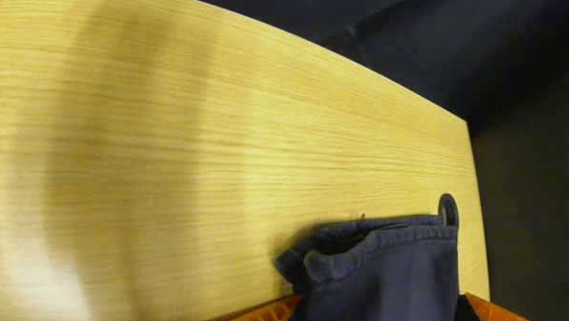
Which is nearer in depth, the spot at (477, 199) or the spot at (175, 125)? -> spot at (175, 125)
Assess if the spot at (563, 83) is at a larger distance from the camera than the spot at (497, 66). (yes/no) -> no
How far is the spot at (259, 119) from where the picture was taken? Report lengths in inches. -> 5.8
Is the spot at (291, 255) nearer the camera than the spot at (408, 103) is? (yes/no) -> yes
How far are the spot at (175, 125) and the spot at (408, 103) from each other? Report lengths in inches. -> 8.4
